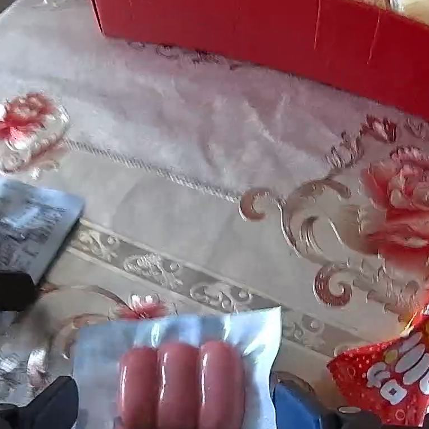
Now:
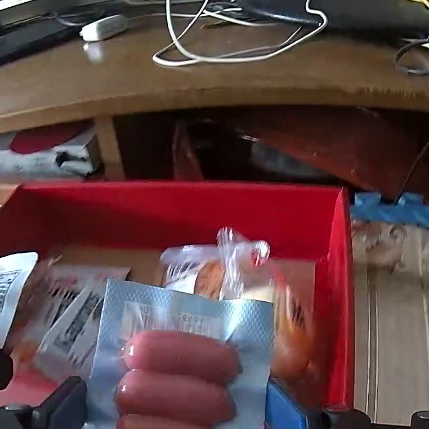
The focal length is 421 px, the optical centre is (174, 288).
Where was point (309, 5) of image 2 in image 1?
out of view
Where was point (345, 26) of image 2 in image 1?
out of view
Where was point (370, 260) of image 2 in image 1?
out of view
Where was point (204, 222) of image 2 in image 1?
out of view
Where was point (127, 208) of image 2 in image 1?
out of view
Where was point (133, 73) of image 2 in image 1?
out of view
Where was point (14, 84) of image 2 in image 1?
out of view
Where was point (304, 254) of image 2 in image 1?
out of view
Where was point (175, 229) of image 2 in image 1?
out of view
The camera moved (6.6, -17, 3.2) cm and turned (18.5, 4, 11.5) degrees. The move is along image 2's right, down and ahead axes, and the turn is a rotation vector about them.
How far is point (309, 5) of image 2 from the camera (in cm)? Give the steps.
Same point in image 1: out of view, so can't triangulate
Depth ~ 34.9 cm
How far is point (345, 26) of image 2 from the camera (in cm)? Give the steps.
Same point in image 1: out of view, so can't triangulate
Depth ~ 31.9 cm
